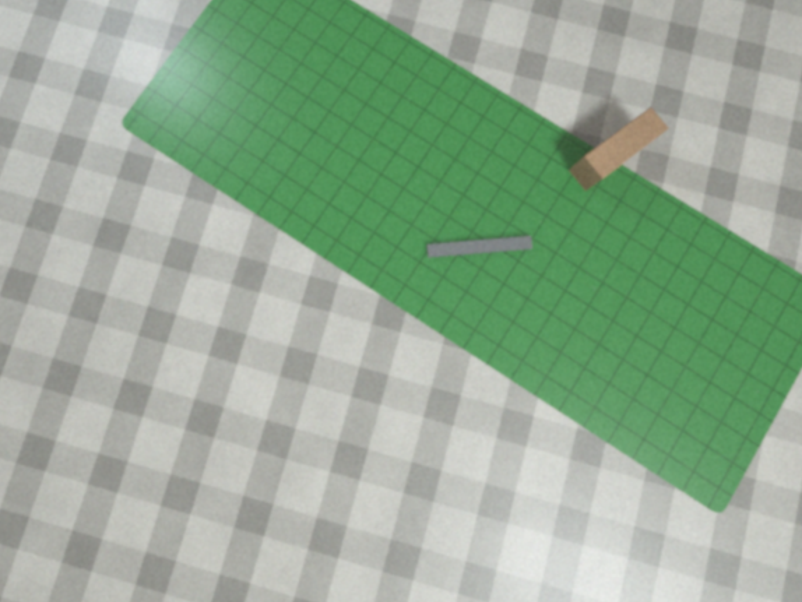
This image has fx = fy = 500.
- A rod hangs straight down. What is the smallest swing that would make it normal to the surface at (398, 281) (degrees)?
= 0
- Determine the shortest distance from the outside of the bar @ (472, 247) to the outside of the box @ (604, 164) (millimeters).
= 62
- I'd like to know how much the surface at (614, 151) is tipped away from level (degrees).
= 0
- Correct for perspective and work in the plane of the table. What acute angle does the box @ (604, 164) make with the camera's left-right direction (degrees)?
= 37
